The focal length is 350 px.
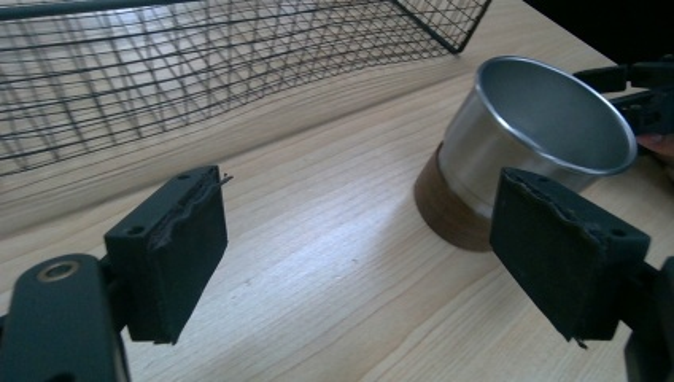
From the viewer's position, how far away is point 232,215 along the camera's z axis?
0.605ft

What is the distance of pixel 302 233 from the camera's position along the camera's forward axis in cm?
18.8

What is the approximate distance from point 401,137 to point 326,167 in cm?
6.7

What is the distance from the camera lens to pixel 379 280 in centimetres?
18.1

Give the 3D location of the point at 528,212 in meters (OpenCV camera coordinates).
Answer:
(0.048, 0.005, 0.087)

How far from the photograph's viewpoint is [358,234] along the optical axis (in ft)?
0.640

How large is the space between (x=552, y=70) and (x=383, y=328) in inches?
6.34

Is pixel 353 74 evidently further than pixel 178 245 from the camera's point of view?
Yes

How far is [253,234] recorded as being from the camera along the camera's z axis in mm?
181

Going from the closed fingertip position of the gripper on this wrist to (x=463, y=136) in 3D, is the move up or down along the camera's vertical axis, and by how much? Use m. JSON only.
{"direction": "up", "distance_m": 0.028}

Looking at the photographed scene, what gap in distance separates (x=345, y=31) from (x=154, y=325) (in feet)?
1.000

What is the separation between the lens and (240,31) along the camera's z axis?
28.1cm

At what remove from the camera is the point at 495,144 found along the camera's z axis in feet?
0.484

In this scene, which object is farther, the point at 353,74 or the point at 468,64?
the point at 468,64

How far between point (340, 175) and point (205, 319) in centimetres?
11.1

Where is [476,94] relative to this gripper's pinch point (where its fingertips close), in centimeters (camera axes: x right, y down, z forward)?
(5.3, -4.5, 4.3)

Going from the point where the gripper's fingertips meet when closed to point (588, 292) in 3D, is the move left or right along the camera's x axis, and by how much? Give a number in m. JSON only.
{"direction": "right", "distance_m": 0.041}

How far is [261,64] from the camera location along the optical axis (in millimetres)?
263

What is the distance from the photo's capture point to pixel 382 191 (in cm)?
21.7

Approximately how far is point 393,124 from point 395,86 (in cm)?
4.8

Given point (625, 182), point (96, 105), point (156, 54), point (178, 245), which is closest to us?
point (178, 245)

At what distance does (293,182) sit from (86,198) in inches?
4.17

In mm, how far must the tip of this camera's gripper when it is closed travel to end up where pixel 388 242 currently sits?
91

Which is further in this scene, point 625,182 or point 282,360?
point 625,182

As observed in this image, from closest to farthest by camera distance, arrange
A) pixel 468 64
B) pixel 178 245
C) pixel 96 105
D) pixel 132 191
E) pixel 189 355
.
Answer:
pixel 178 245 → pixel 189 355 → pixel 132 191 → pixel 96 105 → pixel 468 64

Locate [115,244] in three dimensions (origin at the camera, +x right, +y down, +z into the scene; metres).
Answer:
(-0.043, 0.010, 0.066)

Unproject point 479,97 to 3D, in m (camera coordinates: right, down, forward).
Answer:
(0.063, -0.041, 0.152)
